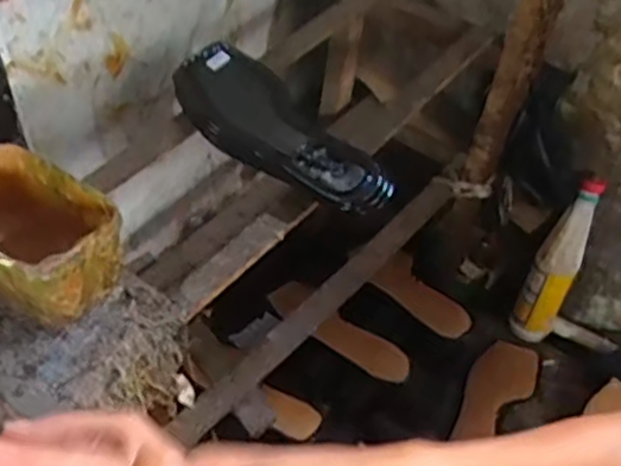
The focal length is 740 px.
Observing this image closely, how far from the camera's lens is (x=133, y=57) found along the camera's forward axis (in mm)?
806

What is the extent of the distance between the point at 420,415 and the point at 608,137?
443mm

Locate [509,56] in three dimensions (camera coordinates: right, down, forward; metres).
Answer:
(0.228, -0.202, 0.852)

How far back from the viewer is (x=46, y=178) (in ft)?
1.861

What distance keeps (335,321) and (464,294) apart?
26.6 cm

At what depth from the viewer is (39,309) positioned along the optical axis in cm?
52.0

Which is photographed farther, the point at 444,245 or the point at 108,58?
the point at 444,245

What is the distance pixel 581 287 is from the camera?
3.692 feet

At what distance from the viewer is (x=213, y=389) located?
770 millimetres

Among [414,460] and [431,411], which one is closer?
[414,460]

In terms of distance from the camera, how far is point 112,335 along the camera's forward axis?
52.6 centimetres

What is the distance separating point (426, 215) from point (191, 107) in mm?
374

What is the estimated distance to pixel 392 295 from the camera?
1018 mm

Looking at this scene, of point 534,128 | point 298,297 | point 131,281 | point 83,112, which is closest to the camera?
point 131,281

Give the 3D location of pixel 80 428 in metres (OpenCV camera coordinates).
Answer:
(-0.090, 0.077, 0.285)

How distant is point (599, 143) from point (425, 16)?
28.4cm

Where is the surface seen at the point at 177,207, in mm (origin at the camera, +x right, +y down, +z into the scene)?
(-187, -36, 1028)

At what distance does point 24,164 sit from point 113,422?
34.6cm

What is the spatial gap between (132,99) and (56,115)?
4.51 inches

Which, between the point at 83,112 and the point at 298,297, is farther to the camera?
the point at 298,297

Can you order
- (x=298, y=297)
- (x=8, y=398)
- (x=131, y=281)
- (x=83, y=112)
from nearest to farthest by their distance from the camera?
1. (x=8, y=398)
2. (x=131, y=281)
3. (x=83, y=112)
4. (x=298, y=297)

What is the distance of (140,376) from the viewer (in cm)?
53.1

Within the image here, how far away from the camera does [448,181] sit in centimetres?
99.3
